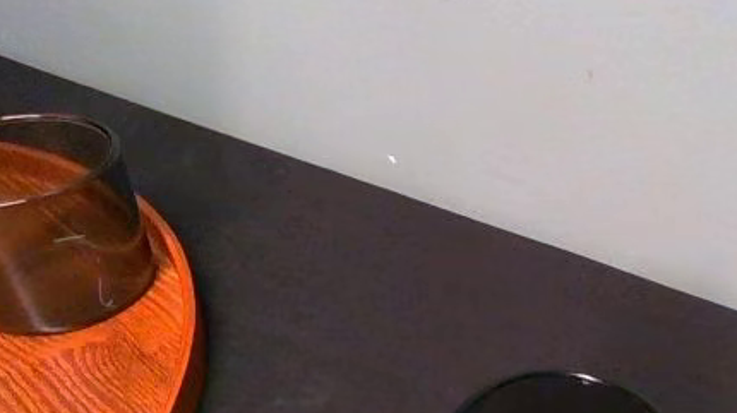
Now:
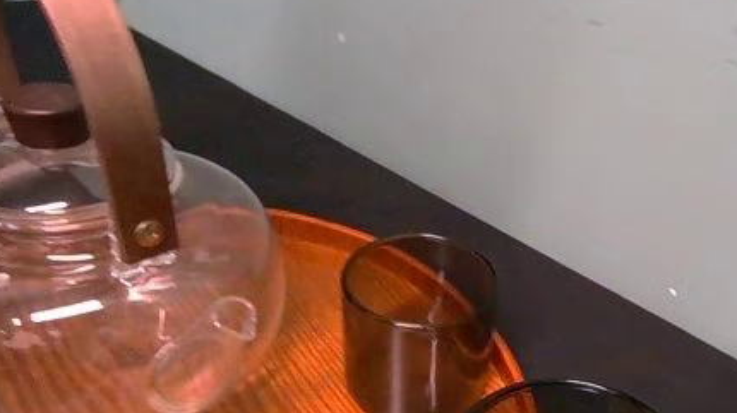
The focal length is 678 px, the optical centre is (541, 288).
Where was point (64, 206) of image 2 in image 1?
out of view
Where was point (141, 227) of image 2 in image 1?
out of view
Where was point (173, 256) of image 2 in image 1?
out of view
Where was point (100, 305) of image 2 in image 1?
out of view
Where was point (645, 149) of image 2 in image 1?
[320, 2]
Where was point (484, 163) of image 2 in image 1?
[172, 55]
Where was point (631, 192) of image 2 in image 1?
[322, 55]
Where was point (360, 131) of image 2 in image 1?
[35, 45]
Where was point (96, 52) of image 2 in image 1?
out of view
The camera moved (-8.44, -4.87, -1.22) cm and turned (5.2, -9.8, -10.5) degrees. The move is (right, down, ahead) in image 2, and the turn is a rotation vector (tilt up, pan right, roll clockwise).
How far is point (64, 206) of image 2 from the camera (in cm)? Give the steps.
Match in image 1: out of view, so can't triangulate
Depth ≈ 23.2 cm
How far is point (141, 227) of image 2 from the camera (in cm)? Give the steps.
Match in image 1: out of view, so can't triangulate
Depth ≈ 22.2 cm
